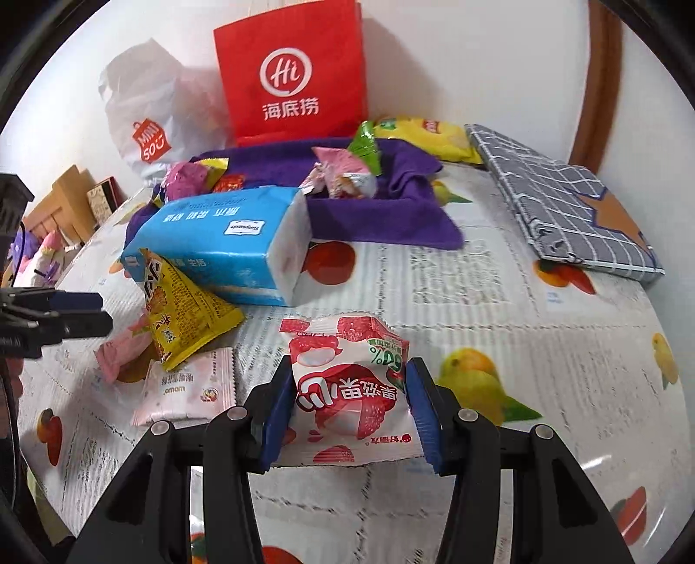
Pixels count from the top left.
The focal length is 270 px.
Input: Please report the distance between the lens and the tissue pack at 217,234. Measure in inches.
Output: The camera is 6 inches from the tissue pack at 217,234.
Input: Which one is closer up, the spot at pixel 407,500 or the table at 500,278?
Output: The spot at pixel 407,500 is closer.
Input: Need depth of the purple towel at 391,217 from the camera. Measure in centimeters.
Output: Looks like 22 centimeters.
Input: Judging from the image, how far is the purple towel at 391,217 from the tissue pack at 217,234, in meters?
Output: That's roughly 0.14 meters.
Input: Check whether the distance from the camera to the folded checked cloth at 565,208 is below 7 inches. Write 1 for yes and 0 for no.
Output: 0
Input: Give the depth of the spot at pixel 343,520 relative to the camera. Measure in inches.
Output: Approximately 4 inches.
